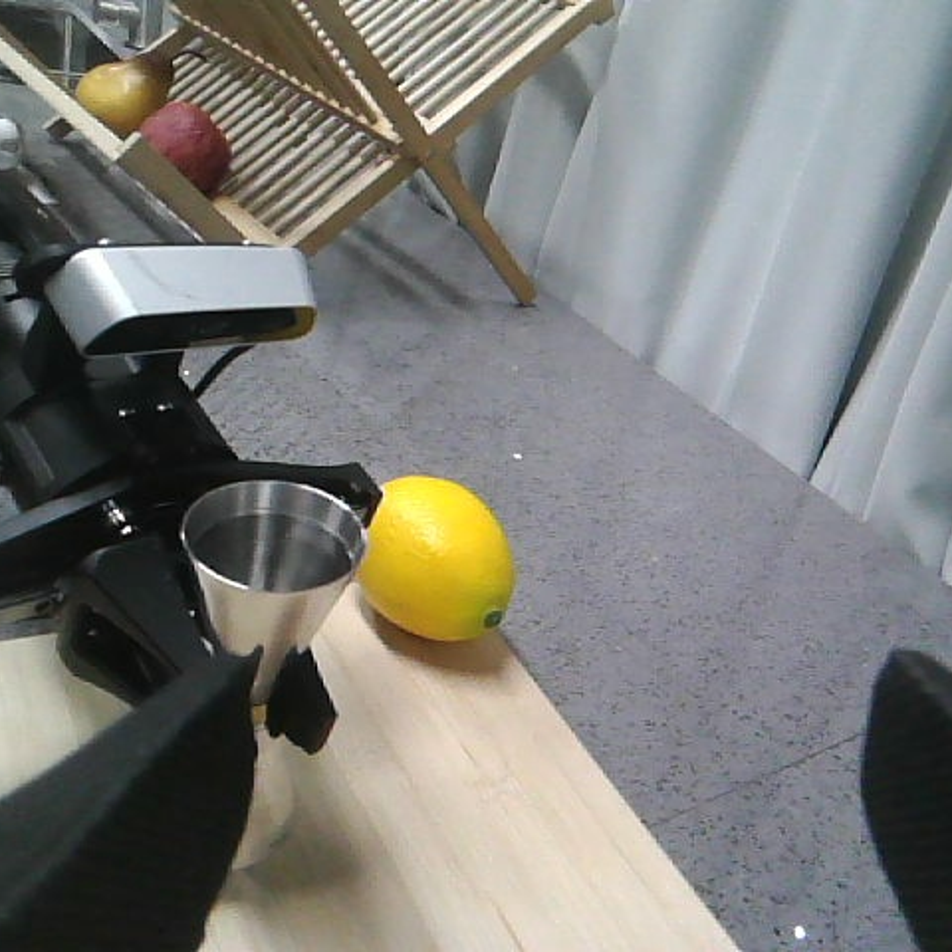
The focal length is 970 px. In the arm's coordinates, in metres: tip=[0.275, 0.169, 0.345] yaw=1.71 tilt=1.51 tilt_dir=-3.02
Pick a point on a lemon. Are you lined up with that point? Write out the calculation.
Lemon: at (437, 570)
Spot straight below the gripper: below the image
Gap right in the image ~ -0.023 m
Gap up in the image ~ 0.253 m
Image right, in the arm's axes = (cos(yaw), sin(yaw)) = (cos(1.71), sin(1.71)) = (-0.139, 0.990)
Image up, in the arm's axes = (-sin(yaw), cos(yaw)) = (-0.990, -0.139)
Move = gap right * image right + gap up * image up = -0.023 * (-0.139, 0.990) + 0.253 * (-0.990, -0.139) = (-0.247, -0.058) m
Target = tip + move = (0.275, 0.169) + (-0.247, -0.058) = (0.028, 0.111) m
Distance to move = sqrt((-0.247)**2 + (-0.058)**2) = 0.254 m
Lined up (within 0.02 m)? 0.254 >= 0.02, so no
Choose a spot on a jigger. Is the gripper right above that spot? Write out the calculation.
Jigger: at (274, 546)
Spot straight below the gripper: below the image
Gap right in the image ~ -0.067 m
Gap up in the image ~ 0.141 m
Image right, in the arm's axes = (cos(yaw), sin(yaw)) = (cos(1.71), sin(1.71)) = (-0.139, 0.990)
Image up, in the arm's axes = (-sin(yaw), cos(yaw)) = (-0.990, -0.139)
Move = gap right * image right + gap up * image up = -0.067 * (-0.139, 0.990) + 0.141 * (-0.990, -0.139) = (-0.130, -0.086) m
Target = tip + move = (0.275, 0.169) + (-0.130, -0.086) = (0.145, 0.083) m
Distance to move = sqrt((-0.130)**2 + (-0.086)**2) = 0.156 m
Lined up (within 0.02 m)? 0.156 >= 0.02, so no
